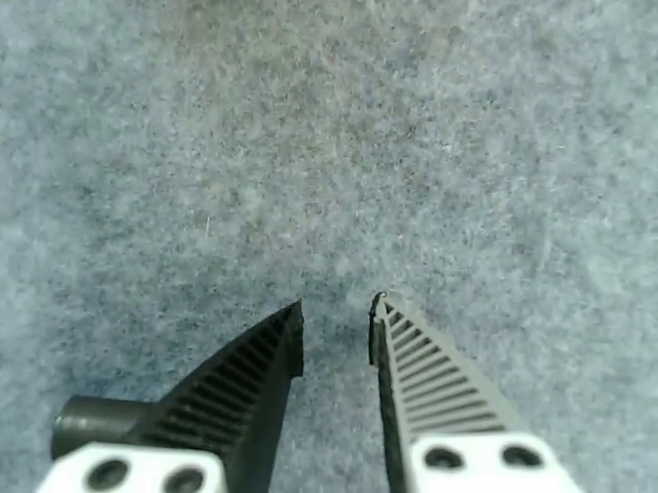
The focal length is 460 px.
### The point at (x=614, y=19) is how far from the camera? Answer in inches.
About 4.8 in.

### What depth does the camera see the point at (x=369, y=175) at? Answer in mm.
Around 126 mm.

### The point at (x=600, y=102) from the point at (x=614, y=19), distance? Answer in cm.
roughly 2.3 cm

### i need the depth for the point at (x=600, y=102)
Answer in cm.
Roughly 12.0 cm.

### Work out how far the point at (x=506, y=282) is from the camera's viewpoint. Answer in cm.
It's about 12.0 cm away.

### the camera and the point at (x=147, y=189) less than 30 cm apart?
yes

